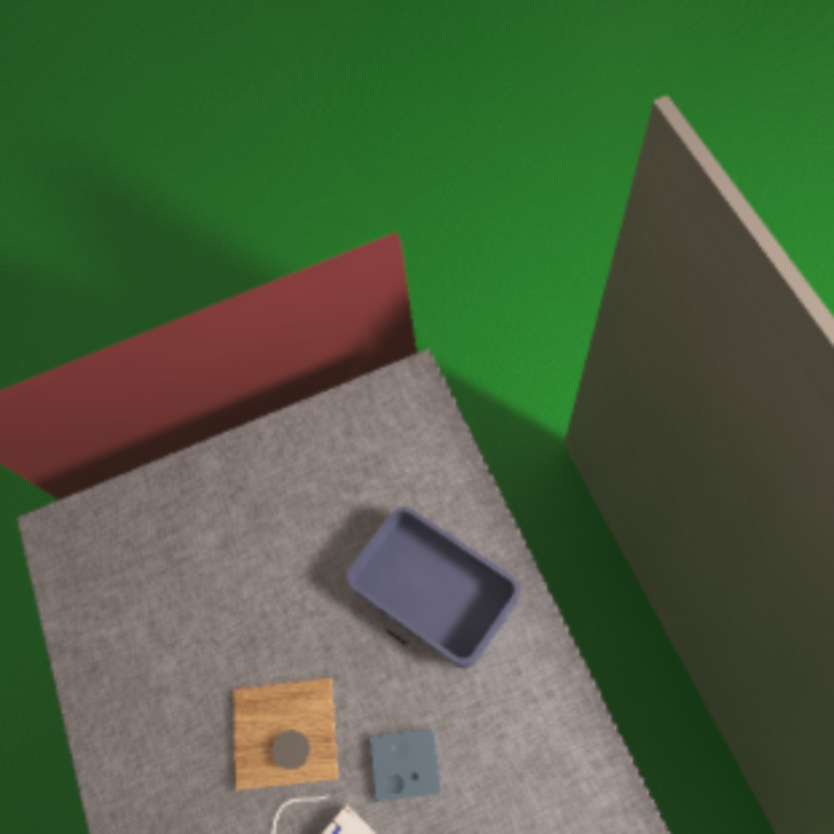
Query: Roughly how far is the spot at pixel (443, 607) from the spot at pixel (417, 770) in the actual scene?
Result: 24 cm.
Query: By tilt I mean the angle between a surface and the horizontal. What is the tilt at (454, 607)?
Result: 0°.
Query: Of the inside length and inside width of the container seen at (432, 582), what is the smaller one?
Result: 14 cm.
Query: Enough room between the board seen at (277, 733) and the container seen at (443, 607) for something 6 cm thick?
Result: Yes.
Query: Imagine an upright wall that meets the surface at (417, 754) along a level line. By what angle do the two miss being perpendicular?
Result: 1°.
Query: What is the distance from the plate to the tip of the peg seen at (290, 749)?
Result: 1 cm.
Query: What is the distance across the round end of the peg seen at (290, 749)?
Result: 5 cm.
